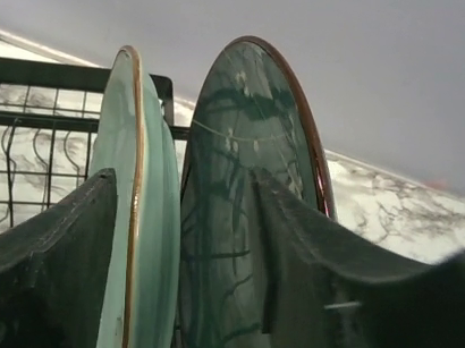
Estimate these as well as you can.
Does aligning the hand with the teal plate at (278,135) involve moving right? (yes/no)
Yes
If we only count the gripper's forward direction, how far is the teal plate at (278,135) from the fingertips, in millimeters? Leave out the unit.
27
